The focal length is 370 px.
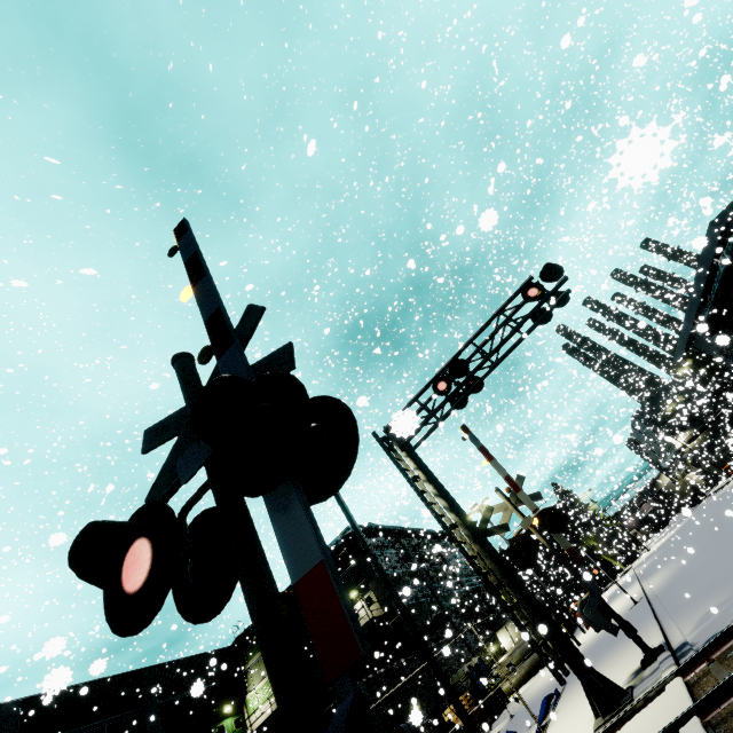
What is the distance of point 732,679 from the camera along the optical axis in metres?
5.09

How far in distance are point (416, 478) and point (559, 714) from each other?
8147 mm

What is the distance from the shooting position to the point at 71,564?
2234 mm

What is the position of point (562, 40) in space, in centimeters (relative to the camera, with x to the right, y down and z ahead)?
(220, -365, 411)

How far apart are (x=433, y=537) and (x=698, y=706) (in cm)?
3807

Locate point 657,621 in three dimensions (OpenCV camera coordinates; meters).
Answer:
(9.85, 8.62, 12.39)

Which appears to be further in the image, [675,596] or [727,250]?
[727,250]

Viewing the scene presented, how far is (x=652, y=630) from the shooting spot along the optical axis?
1104 centimetres

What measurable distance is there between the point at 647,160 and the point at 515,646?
39913 mm

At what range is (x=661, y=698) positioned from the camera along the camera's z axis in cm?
658

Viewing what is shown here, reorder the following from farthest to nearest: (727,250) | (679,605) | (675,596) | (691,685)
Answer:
(727,250) > (675,596) > (679,605) > (691,685)

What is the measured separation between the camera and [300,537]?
2.02 metres

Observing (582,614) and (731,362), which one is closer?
(582,614)

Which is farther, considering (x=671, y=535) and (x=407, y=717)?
(x=671, y=535)

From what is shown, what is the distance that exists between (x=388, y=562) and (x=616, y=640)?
812 inches

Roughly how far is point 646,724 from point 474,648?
3026cm

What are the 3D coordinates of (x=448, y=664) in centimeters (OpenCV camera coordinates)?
(591, 2153, 2645)

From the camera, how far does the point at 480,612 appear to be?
123 feet

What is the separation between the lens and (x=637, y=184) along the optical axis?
2.57 ft

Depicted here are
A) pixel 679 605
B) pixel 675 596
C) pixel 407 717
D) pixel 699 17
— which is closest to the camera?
pixel 699 17

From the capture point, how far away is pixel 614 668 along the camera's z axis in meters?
10.8

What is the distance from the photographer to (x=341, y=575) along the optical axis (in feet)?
98.8

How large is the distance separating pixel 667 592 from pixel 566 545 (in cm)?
1125
